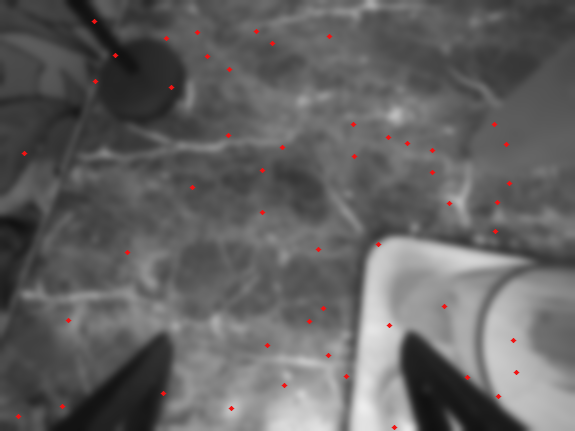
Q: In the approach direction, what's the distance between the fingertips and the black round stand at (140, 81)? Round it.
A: Around 11 inches.
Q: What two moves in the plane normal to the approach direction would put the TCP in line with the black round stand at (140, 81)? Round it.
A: 7 inches to the left; 3 inches up.
